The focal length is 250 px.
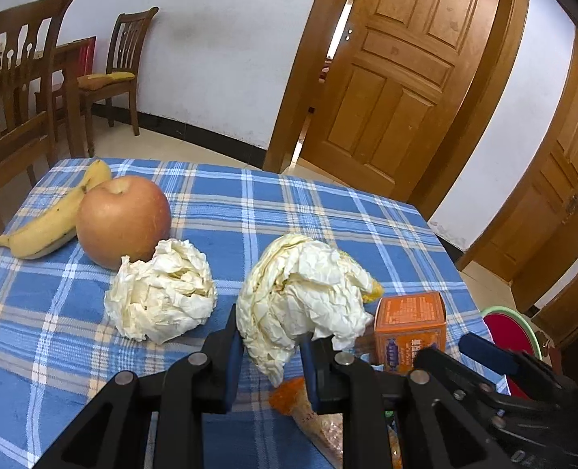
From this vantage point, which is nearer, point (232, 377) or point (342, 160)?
point (232, 377)

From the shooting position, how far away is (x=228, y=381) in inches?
2.70

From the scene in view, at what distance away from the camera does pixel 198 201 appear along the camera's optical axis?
0.782 feet

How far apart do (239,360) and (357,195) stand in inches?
12.02

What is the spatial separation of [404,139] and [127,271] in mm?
1513

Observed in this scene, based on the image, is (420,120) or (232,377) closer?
(232,377)

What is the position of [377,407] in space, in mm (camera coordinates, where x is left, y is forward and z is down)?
(-25, 52, 46)

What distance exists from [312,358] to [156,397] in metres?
0.054

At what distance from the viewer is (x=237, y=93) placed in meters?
1.191

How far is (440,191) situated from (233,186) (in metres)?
1.234

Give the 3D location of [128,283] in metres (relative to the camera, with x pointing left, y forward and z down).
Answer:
(0.089, 0.116, 0.027)

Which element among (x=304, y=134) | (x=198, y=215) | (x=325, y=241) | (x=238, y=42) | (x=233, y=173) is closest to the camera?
(x=198, y=215)

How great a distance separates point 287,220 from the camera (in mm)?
258

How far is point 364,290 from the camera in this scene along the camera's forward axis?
0.095 meters

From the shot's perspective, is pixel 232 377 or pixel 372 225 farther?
pixel 372 225

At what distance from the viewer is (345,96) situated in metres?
1.333

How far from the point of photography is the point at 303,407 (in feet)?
0.372

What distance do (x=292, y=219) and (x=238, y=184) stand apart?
0.076m

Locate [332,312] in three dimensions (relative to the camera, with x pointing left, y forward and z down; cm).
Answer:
(-1.5, 8.2, 2.7)

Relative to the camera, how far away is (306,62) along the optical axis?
3.246 feet

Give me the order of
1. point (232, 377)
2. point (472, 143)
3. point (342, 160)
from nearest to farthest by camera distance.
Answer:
point (232, 377) < point (472, 143) < point (342, 160)

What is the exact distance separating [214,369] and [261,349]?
2.2 centimetres

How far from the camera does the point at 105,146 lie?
4.040 feet
